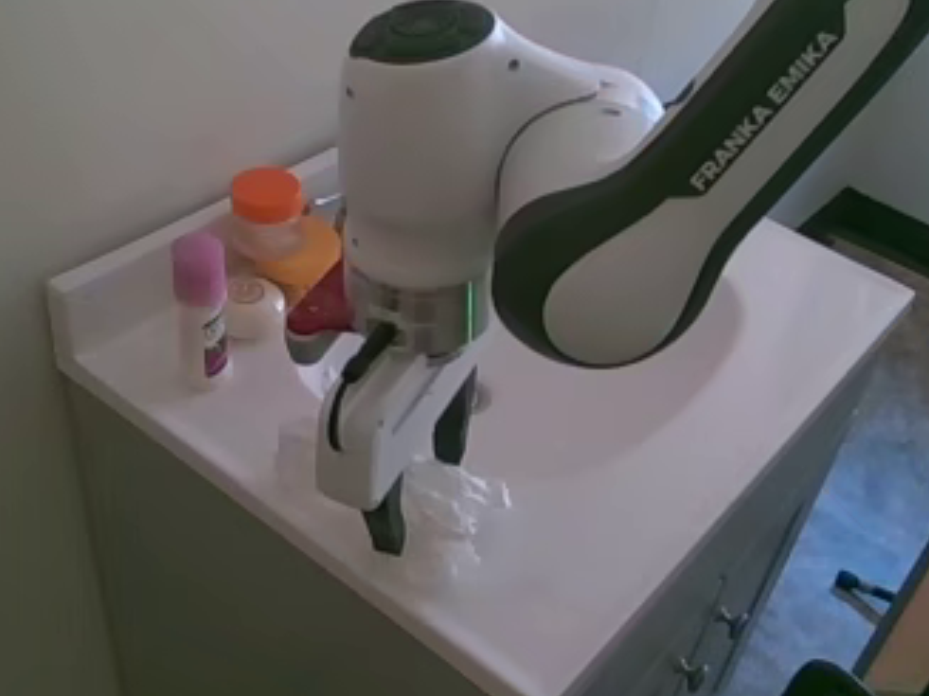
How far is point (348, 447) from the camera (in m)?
0.613
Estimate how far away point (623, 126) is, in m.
0.545
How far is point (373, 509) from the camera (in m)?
0.712
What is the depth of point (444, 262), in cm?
59.1
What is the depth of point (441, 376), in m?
0.682
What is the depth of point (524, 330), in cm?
52.9
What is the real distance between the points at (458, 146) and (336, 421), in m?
0.159
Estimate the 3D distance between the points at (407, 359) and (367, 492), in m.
0.079
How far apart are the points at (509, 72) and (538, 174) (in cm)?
5.5
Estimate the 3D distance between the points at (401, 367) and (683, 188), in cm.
21.0
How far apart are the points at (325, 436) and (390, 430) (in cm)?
3.9
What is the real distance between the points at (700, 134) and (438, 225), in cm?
15.7
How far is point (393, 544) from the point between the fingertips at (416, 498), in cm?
5.0
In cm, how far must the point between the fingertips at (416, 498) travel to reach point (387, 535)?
5.3
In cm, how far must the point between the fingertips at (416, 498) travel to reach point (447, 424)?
5.6
